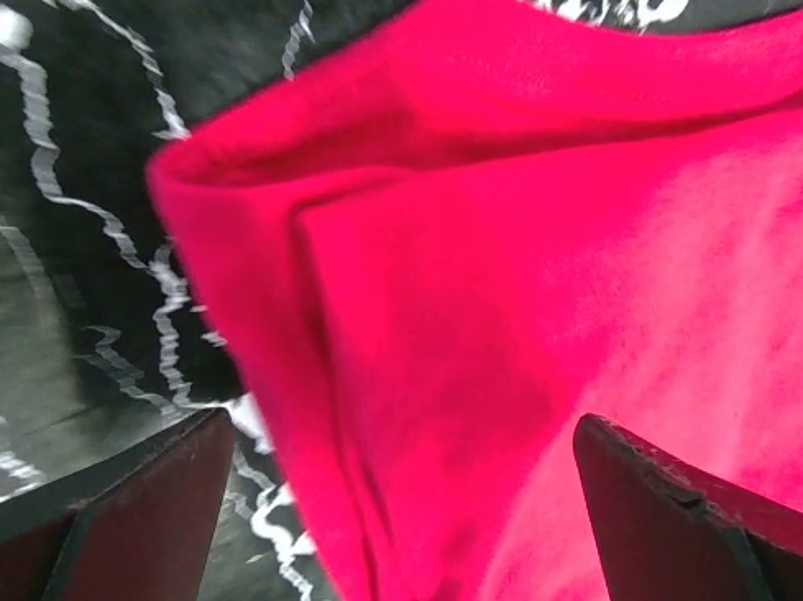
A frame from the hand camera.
- Camera view: the red cloth located at (509, 222) left or right of the gripper?
- Right
- Going 0.9in along the direction the fingers point: short of the red cloth located at (509, 222) still?
- Yes
